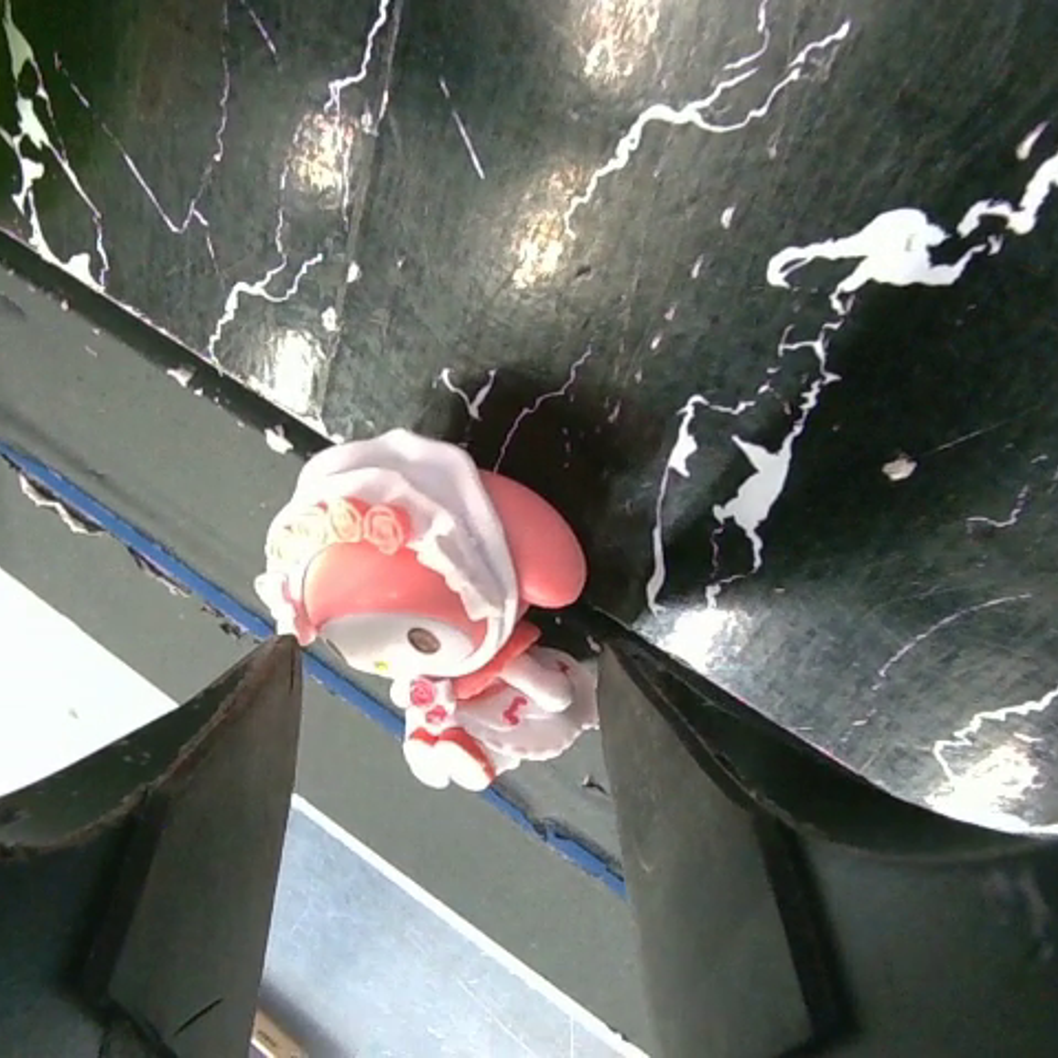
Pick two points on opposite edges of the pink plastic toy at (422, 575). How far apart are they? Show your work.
Physical size ≈ 6.8 cm
Opposite edges: (312, 458), (576, 739)
Size in the image = √((576 - 312)² + (739 - 458)²) = 386 px
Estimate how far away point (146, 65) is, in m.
0.15
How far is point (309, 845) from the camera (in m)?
0.27
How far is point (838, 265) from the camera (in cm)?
10.9
